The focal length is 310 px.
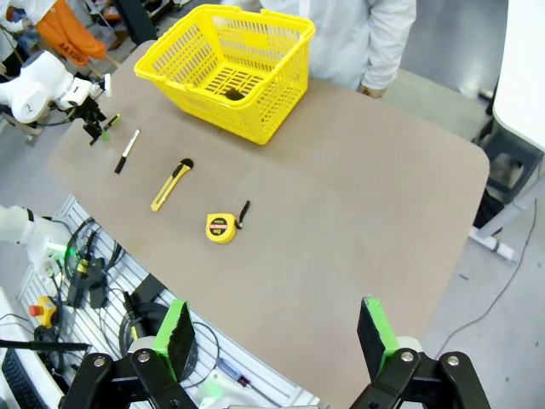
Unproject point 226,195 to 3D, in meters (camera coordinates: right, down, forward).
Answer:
(-0.097, -0.035, 0.651)

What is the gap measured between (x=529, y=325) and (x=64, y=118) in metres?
3.92

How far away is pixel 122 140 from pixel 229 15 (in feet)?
1.48

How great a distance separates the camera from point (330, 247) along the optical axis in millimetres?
564

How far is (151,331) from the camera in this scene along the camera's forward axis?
709 millimetres

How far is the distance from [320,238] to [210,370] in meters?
0.41

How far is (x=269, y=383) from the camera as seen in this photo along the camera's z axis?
2.050ft

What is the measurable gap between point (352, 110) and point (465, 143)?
0.27 m

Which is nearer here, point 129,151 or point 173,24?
point 129,151

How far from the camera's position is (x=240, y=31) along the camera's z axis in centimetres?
65.7

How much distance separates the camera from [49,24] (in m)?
1.67

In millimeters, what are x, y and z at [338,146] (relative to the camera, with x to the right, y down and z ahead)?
(139, -137, 634)

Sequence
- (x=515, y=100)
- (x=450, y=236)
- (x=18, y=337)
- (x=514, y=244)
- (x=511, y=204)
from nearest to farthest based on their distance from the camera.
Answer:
1. (x=450, y=236)
2. (x=515, y=100)
3. (x=18, y=337)
4. (x=511, y=204)
5. (x=514, y=244)

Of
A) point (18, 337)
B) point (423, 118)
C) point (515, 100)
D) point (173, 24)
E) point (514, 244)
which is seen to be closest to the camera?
point (515, 100)

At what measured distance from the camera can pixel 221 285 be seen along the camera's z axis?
0.58 meters

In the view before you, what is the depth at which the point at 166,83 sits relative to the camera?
56.4cm

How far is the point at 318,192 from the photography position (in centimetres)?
60.9

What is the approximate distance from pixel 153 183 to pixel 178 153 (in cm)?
9.4

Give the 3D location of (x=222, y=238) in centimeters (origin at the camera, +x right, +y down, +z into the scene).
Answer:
(-9.7, 5.1, 59.3)

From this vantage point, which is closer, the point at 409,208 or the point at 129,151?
the point at 409,208

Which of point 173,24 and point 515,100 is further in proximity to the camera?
point 173,24

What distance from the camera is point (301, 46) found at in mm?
518

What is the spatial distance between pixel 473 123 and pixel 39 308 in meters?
2.29
